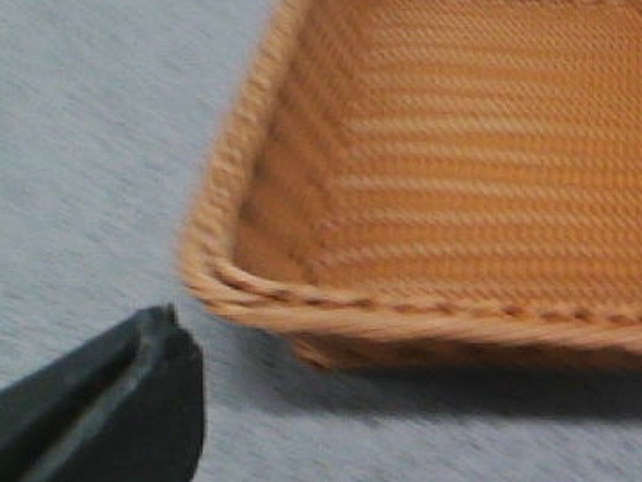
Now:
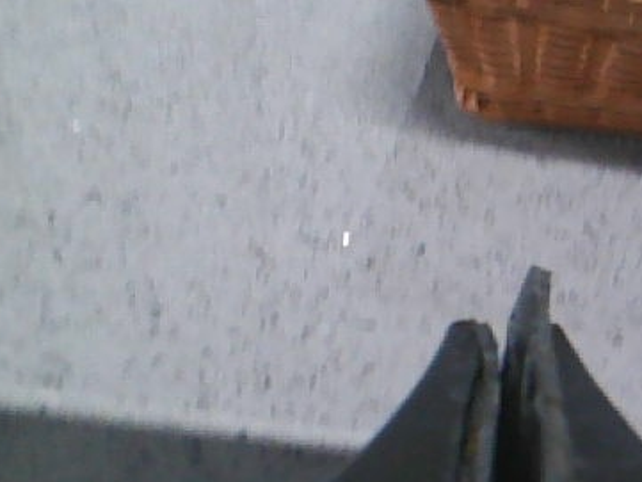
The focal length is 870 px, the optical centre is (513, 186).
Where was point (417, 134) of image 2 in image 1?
[247, 408]
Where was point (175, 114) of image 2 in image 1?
hidden
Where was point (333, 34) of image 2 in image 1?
[173, 253]
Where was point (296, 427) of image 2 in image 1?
out of view
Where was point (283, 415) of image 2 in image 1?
out of view
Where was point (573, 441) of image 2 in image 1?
on the gripper
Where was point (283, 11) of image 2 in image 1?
[123, 223]
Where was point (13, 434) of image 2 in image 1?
out of view
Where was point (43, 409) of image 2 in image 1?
out of view
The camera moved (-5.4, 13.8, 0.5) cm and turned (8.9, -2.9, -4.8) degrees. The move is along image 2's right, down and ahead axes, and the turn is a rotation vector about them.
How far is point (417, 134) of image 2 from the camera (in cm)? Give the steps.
Same point in image 1: (247, 408)
Lens distortion: small
Without the rotation = (247, 408) rotated by (-8.9, 2.9, 4.8) degrees = (258, 532)
Parallax in y = 532 − 134 = 398 px
Pixels from centre = 532 − 186 = 346 px
Depth = (focal length × move down − pixels from centre × move ahead) / parallax = (870 × 13.8 − 346 × 0.5) / 398 = (12006 − 173) / 398 = 11833 / 398 = 29.7 cm
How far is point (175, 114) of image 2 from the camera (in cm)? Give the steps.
Same point in image 1: hidden, so can't triangulate
Depth by eye ≈ 28.9 cm
